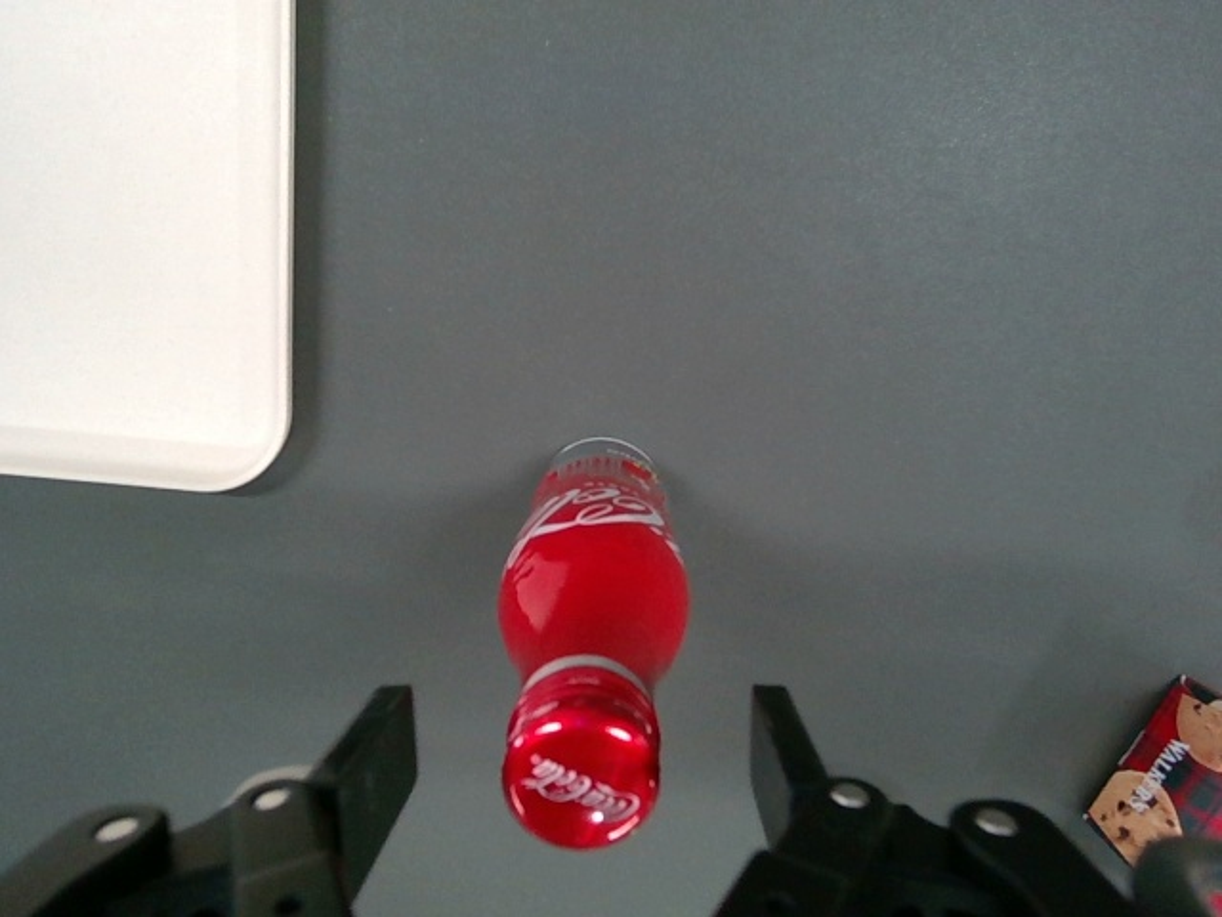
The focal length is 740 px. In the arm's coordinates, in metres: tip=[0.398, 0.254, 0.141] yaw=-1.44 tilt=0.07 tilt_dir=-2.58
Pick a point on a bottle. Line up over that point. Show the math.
Bottle: at (589, 608)
Going straight down, the gripper lands at: (573, 712)
Error right in the image ≈ 0.003 m
Error up in the image ≈ 0.018 m
Image right, in the arm's axes = (cos(yaw), sin(yaw)) = (cos(-1.44), sin(-1.44)) = (0.130, -0.991)
Image up, in the arm's axes = (-sin(yaw), cos(yaw)) = (0.991, 0.130)
Move = error right * image right + error up * image up = 0.003 * (0.130, -0.991) + 0.018 * (0.991, 0.130) = (0.018, -0.001) m
Target = tip + move = (0.398, 0.254) + (0.018, -0.001) = (0.416, 0.253) m
Length of the move = sqrt(0.018^2 + (-0.001)^2) = 0.018 m
Lined up to begin with (within 0.02 m)? 0.018 < 0.02, so yes
